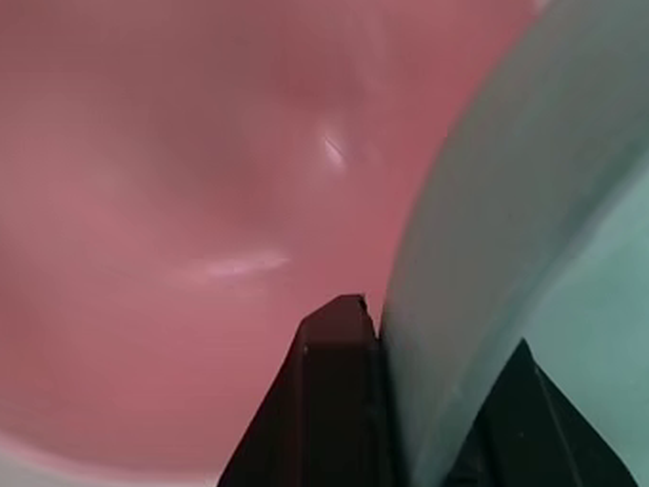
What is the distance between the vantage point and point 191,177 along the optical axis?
0.177m

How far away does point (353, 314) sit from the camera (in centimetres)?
8.1

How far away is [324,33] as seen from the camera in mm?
183

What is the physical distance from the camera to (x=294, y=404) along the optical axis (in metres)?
0.069

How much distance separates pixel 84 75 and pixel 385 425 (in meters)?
0.121

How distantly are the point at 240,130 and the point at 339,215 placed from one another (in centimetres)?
3.6

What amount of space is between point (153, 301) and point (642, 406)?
10.8cm

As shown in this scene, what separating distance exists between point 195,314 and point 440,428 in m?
0.127

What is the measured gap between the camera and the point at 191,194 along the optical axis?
178mm

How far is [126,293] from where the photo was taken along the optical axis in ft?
0.572

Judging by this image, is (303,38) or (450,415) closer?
(450,415)

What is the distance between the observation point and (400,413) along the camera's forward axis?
69mm

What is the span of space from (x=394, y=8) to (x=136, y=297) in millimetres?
96

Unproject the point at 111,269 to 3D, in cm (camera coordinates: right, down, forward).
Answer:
(-4.9, 0.6, 17.2)

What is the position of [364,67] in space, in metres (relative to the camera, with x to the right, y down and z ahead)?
(0.010, -0.045, 0.191)

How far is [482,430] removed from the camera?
0.068 metres

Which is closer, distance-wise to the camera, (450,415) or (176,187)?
(450,415)

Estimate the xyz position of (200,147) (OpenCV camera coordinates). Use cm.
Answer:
(-2.9, -2.3, 17.6)

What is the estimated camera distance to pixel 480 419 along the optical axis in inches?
2.68

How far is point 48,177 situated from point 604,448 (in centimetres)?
13.0
